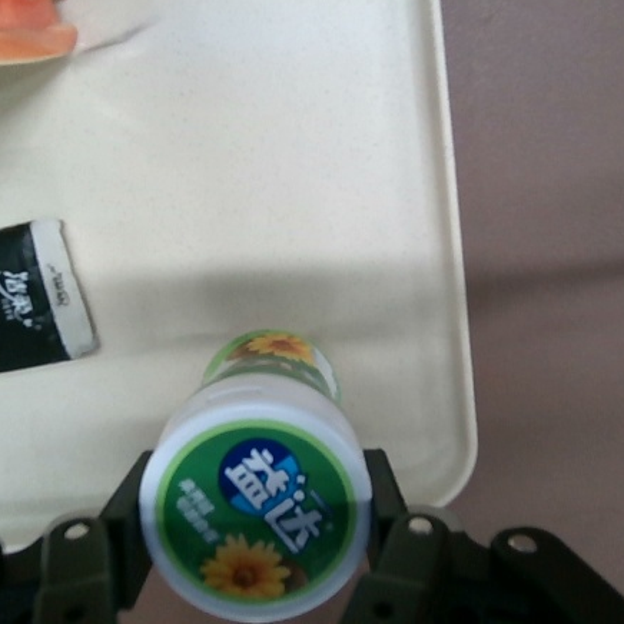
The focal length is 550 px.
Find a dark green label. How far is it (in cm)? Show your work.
Location: (256, 505)
Edges: (159, 531), (351, 492)
Size in pixels = √((351 - 159)² + (531 - 492)²) = 196 px
True size ≈ 4.4 cm
Distance = focal length · true size / size in pixels = 550 · 4.4 / 196 = 12.3 cm
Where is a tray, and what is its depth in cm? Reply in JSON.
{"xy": [244, 166], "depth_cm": 21.3}
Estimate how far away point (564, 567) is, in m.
0.09
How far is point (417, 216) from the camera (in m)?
0.21
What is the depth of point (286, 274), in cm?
22.0
